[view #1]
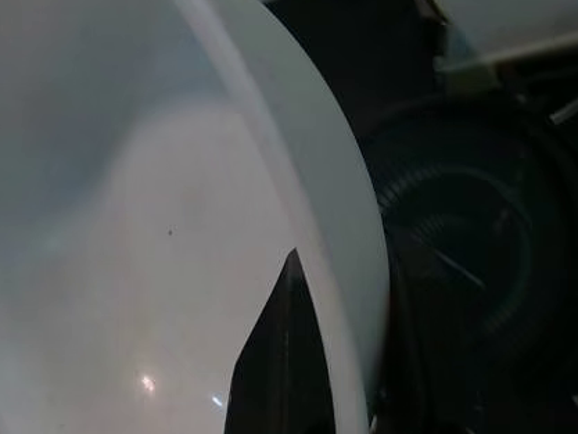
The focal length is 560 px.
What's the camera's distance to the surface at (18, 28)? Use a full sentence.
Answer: Measured from the camera, the surface at (18, 28) is 12.7 cm away.
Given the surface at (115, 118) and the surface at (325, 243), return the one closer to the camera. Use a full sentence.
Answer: Of the surface at (115, 118) and the surface at (325, 243), nearest the camera position is the surface at (325, 243).
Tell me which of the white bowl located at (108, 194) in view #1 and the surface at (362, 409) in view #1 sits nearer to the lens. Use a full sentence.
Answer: Of the white bowl located at (108, 194) in view #1 and the surface at (362, 409) in view #1, the camera is closer to the surface at (362, 409) in view #1.
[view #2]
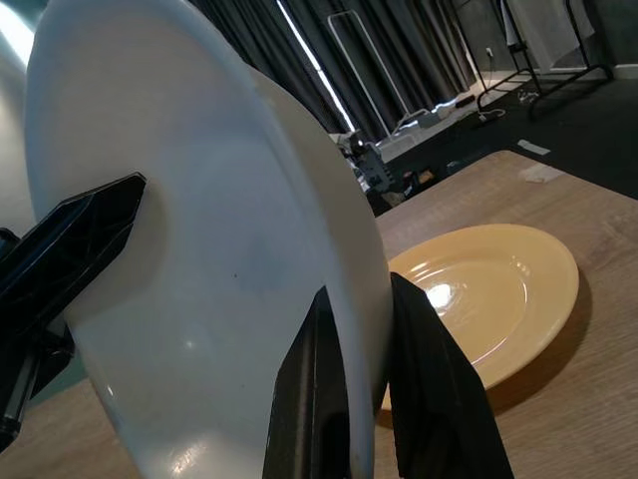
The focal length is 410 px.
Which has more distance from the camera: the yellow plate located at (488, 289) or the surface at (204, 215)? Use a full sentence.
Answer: In this photo, of the surface at (204, 215) and the yellow plate located at (488, 289), the more distant one is the yellow plate located at (488, 289).
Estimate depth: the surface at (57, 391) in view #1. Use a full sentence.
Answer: The distance from the camera to the surface at (57, 391) in view #1 is 16.5 cm.
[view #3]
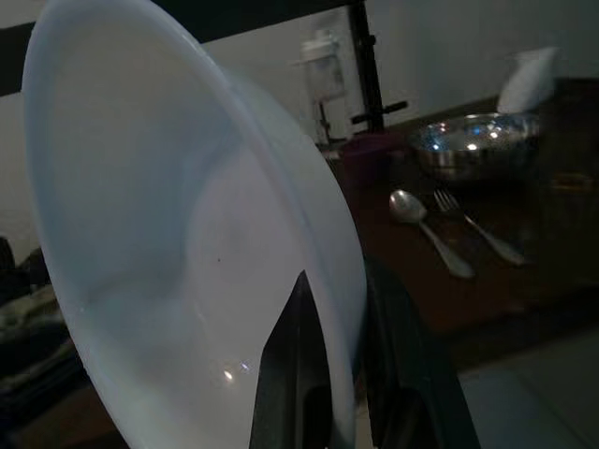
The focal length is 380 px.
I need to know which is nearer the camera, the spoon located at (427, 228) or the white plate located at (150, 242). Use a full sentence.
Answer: Of the spoon located at (427, 228) and the white plate located at (150, 242), nearest the camera position is the white plate.
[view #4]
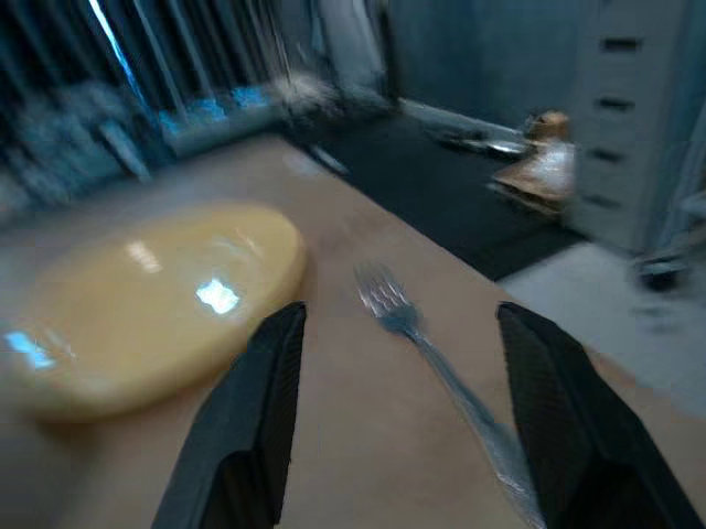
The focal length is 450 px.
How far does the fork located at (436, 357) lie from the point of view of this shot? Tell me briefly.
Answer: The fork located at (436, 357) sits 20.6 cm from the camera.
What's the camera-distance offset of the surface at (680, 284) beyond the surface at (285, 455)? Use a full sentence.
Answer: Seen from the camera, the surface at (680, 284) lies further off than the surface at (285, 455) by about 106.2 cm.
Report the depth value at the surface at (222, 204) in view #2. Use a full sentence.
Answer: From where the picture was taken, the surface at (222, 204) in view #2 is about 12.9 cm away.
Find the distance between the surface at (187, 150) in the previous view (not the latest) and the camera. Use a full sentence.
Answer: Relative to the camera, the surface at (187, 150) in the previous view (not the latest) sits at a depth of 13.5 cm.
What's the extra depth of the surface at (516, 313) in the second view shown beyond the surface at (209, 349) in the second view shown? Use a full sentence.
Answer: The additional distance from the camera to the surface at (516, 313) in the second view shown, beyond the surface at (209, 349) in the second view shown, is 10.9 cm.
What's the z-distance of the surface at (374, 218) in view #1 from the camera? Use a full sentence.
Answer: The camera sees the surface at (374, 218) in view #1 at a depth of 8.0 cm.
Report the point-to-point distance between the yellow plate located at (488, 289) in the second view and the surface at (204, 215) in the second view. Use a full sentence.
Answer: The yellow plate located at (488, 289) in the second view and the surface at (204, 215) in the second view sit about 23.2 cm from each other.
